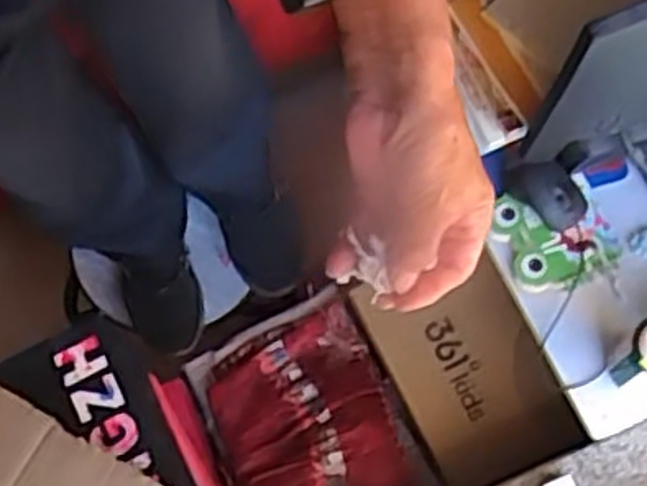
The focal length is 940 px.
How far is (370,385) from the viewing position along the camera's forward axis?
4.006 ft

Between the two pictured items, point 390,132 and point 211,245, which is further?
point 211,245

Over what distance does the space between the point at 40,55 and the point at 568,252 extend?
0.579 metres

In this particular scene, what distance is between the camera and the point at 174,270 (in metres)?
1.337

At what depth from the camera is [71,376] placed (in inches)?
39.55

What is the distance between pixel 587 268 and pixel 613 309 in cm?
5.4

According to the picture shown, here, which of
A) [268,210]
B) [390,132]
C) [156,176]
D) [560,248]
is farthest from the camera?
[268,210]

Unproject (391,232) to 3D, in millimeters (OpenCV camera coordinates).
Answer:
(40, -6, 546)

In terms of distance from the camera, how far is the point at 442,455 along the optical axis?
116.0cm

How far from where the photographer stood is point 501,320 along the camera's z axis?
120.5 cm

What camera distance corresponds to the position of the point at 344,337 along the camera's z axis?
1259 millimetres

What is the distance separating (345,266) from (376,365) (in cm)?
69.8

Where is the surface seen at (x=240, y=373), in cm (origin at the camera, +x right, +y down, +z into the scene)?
(-11.2, 17.7, 127.4)

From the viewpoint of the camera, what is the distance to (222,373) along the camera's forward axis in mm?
1286

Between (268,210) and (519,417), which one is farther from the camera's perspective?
(268,210)

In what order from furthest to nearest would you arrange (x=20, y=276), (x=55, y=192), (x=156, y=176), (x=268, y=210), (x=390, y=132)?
(x=20, y=276)
(x=268, y=210)
(x=156, y=176)
(x=55, y=192)
(x=390, y=132)

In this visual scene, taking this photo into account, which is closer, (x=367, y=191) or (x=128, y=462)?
(x=367, y=191)

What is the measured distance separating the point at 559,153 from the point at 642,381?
0.875 feet

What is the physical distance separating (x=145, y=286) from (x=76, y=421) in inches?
14.85

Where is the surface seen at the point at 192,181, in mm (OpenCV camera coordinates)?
(-154, -72, 1137)

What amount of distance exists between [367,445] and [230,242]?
14.85 inches

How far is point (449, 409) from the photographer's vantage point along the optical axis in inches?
46.67

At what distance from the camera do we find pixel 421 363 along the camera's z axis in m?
1.212
